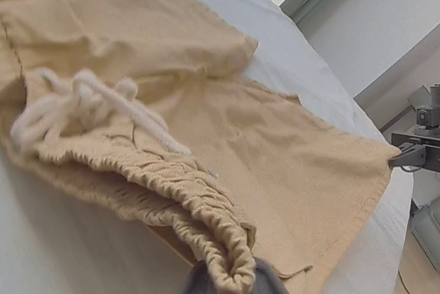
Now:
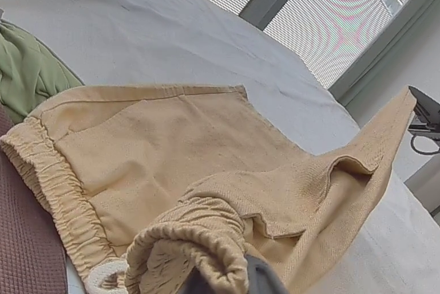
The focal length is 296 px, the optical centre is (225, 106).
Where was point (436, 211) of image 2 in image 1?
[384, 127]
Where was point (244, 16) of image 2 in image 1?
out of view
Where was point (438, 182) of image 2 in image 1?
[388, 101]
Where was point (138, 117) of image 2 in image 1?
out of view
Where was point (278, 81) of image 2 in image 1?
out of view
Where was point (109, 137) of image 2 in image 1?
out of view
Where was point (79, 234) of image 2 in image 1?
out of view
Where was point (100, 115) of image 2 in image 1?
out of view
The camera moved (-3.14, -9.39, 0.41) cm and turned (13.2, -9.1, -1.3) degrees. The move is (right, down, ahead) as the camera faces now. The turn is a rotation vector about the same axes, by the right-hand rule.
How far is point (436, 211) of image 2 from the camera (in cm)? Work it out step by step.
Same point in image 1: (384, 127)
Lens distortion: too large to triangulate
Estimated depth ≈ 203.4 cm
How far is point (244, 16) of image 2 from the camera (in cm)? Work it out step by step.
Same point in image 1: out of view, so can't triangulate
Estimated depth ≈ 159.6 cm
